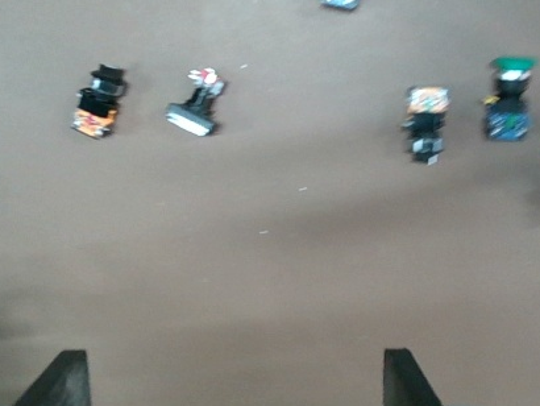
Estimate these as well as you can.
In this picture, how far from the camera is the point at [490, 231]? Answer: Around 22 inches.
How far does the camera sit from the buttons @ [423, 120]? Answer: Around 20 inches.
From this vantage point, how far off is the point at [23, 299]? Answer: Around 25 inches.
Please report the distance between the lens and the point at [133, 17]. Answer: Around 21 inches.
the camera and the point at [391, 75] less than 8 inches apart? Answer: No.
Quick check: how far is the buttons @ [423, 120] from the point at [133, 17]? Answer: Around 13 inches.
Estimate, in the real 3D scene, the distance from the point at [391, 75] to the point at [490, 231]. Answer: Around 8 inches.
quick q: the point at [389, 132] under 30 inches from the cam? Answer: Yes.
